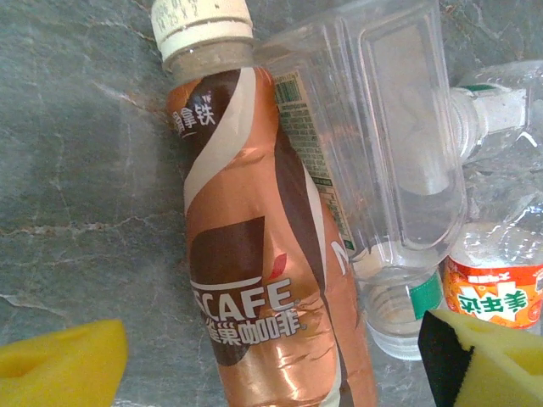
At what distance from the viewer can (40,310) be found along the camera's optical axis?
4.63 inches

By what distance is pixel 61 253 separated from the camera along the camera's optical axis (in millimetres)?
118

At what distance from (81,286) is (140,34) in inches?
3.71

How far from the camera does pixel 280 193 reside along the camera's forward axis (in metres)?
0.10

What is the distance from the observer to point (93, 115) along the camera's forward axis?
0.12 metres

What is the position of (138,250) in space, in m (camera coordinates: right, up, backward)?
(-0.051, -0.018, -0.131)

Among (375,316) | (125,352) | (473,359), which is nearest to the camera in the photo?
(473,359)

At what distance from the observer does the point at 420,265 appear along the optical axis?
14.1cm

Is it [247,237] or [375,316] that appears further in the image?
[375,316]

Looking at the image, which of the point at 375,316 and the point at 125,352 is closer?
the point at 125,352

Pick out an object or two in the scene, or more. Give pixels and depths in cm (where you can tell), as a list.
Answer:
- clear square bottle [399, 153]
- orange-labelled bottle [496, 292]: 18.8 cm
- brown coffee bottle [254, 279]: 9.8 cm

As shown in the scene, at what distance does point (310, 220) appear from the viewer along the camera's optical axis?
10.7cm

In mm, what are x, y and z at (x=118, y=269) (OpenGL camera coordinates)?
(-58, -25, -128)

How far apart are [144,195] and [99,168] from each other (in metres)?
0.02

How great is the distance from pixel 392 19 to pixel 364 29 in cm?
1.1

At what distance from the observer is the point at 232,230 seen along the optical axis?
99 millimetres

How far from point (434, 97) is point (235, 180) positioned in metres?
0.08

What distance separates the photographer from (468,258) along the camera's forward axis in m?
0.19
